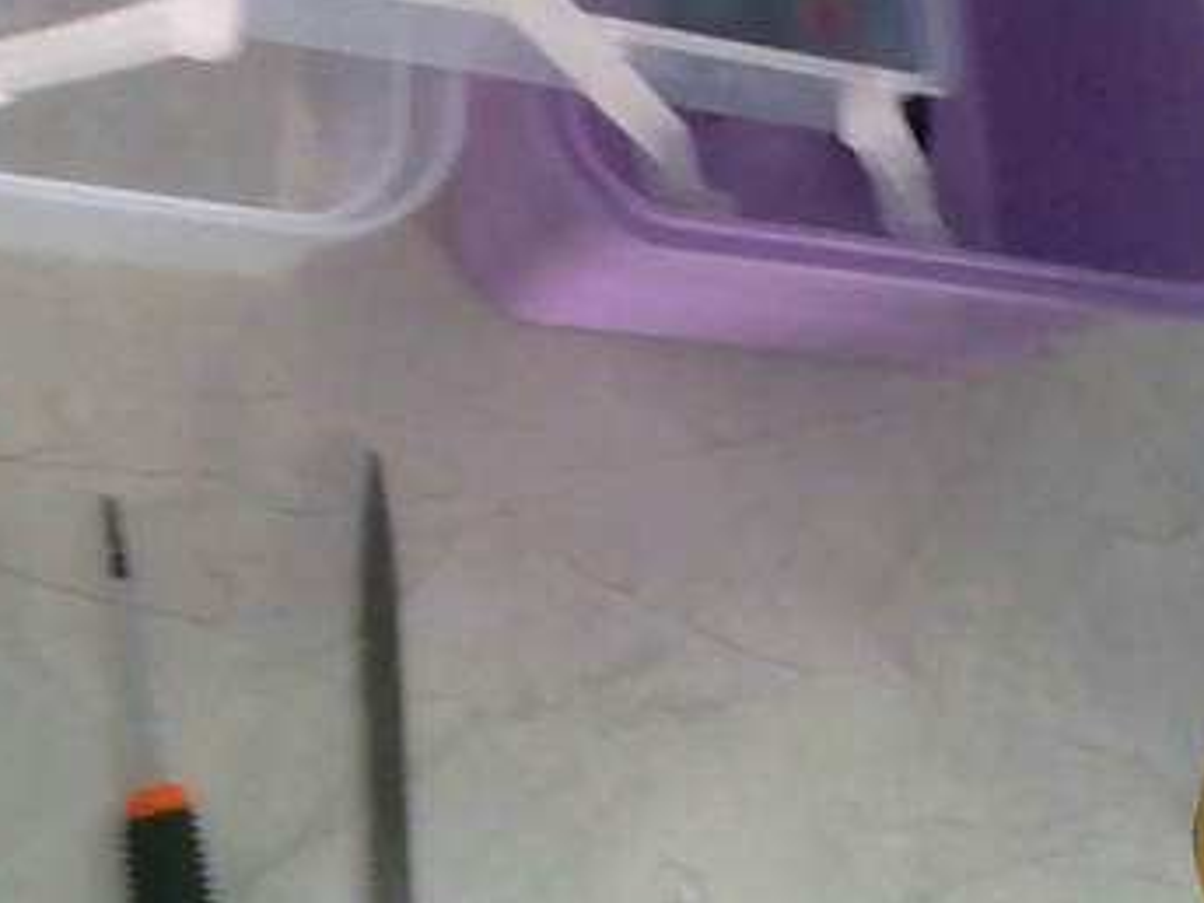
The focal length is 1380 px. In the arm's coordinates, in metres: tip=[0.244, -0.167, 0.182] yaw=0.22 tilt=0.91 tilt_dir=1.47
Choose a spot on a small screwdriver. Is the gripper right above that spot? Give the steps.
Small screwdriver: at (173, 901)
Spot straight below the gripper: (153, 822)
Error right in the image ≈ 0.004 m
Error up in the image ≈ -0.012 m
Image right, in the arm's axes = (cos(yaw), sin(yaw)) = (cos(0.22), sin(0.22)) = (0.976, 0.218)
Image up, in the arm's axes = (-sin(yaw), cos(yaw)) = (-0.218, 0.976)
Move = error right × image right + error up × image up = 0.004 × (0.976, 0.218) + (-0.012) × (-0.218, 0.976) = (0.007, -0.011) m
Goal = tip + move = (0.244, -0.167) + (0.007, -0.011) = (0.251, -0.178) m
Length of the move = √(0.007² + (-0.011)²) = 0.013 m
Lined up (within 0.02 m)? 0.013 < 0.02, so yes
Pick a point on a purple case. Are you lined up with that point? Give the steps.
Purple case: at (1090, 155)
Spot straight below the gripper: (153, 822)
Error right in the image ≈ 0.185 m
Error up in the image ≈ 0.137 m
Image right, in the arm's axes = (cos(yaw), sin(yaw)) = (cos(0.22), sin(0.22)) = (0.976, 0.218)
Image up, in the arm's axes = (-sin(yaw), cos(yaw)) = (-0.218, 0.976)
Move = error right × image right + error up × image up = 0.185 × (0.976, 0.218) + 0.137 × (-0.218, 0.976) = (0.151, 0.174) m
Goal = tip + move = (0.244, -0.167) + (0.151, 0.174) = (0.395, 0.007) m
Length of the move = √(0.151² + 0.174²) = 0.230 m
Lined up (within 0.02 m)? 0.230 ≥ 0.02, so no
